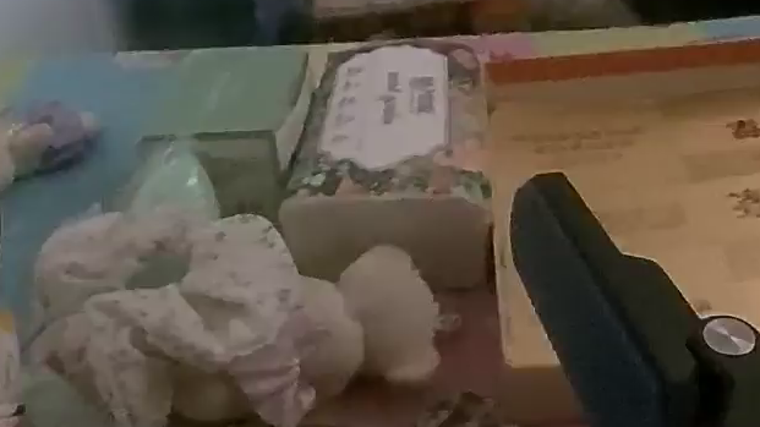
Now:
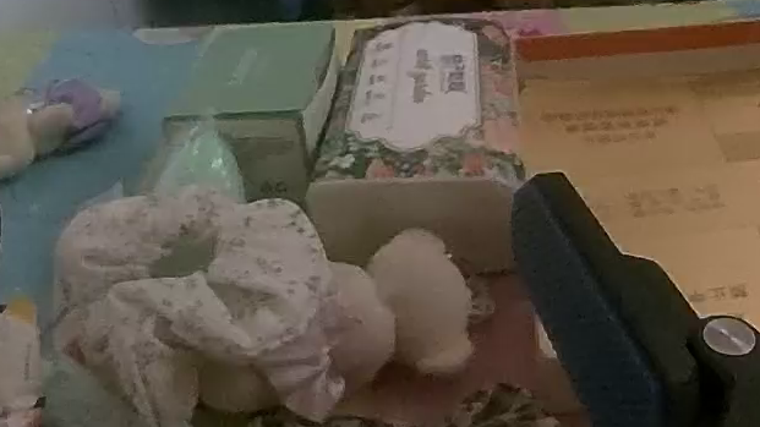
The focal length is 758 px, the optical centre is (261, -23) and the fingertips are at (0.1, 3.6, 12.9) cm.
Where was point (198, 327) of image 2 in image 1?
[172, 336]
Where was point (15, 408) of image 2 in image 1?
out of view
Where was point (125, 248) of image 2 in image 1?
[102, 263]
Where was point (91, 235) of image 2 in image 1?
[68, 251]
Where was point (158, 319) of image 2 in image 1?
[134, 329]
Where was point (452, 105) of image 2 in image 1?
[420, 126]
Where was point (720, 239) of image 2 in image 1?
[684, 255]
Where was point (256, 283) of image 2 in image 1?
[228, 295]
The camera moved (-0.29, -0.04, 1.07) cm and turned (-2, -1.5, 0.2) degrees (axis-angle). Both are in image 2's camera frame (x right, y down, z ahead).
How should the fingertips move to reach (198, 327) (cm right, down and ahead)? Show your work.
Same point in image 1: (172, 336)
Lens distortion: too large to triangulate
Estimated depth ≈ 19.4 cm
Right of the camera ≈ -1.7 cm
Down from the camera ≈ 9.7 cm
Offset = (right, down, depth) - fingertips = (-1.7, 9.7, 19.4) - (0.1, 3.6, 12.9) = (-1.8, 6.1, 6.5) cm
Would closing now pinch that exact spot? no
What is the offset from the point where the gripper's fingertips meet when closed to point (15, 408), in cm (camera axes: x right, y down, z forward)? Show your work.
Same point in image 1: out of view, so can't triangulate
Estimated depth ≈ 19.7 cm
Right of the camera ≈ -7.6 cm
Down from the camera ≈ 13.3 cm
Offset = (right, down, depth) - fingertips = (-7.6, 13.3, 19.7) - (0.1, 3.6, 12.9) = (-7.7, 9.7, 6.8) cm
Would closing now pinch that exact spot? no
